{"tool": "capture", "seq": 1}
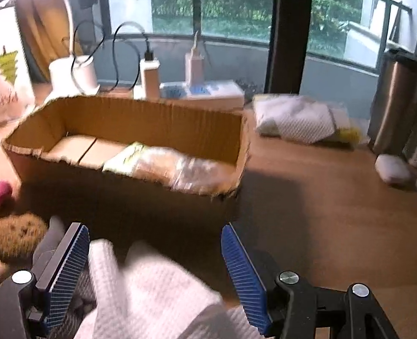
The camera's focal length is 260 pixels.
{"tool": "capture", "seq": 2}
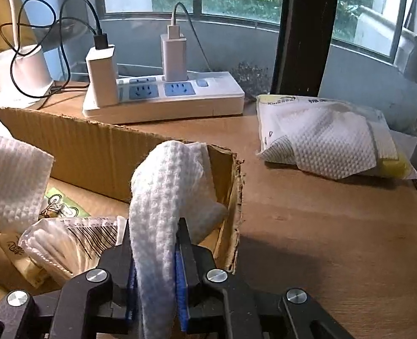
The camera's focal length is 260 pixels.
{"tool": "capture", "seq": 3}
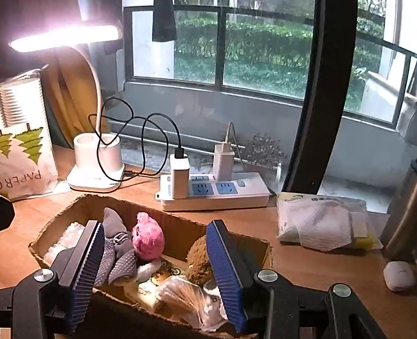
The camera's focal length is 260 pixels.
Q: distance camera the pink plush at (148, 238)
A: 27.5 cm
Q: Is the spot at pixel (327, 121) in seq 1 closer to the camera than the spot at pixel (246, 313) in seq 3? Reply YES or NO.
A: NO
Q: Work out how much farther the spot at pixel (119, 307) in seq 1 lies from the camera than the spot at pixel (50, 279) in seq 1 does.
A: 7.6 cm
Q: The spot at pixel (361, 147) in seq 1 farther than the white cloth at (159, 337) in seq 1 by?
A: 24.2 cm
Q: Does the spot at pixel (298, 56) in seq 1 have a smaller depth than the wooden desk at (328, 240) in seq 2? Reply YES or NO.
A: NO
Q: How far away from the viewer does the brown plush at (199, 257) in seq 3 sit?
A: 25.9 cm
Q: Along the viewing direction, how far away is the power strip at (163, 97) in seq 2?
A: 27.8 cm
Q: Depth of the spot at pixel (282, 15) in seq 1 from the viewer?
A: 42.5 cm
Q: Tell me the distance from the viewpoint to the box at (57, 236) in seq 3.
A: 28.3 cm
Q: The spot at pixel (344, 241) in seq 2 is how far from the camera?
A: 19.1 cm
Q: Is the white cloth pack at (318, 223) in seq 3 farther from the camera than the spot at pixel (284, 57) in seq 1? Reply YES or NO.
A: NO
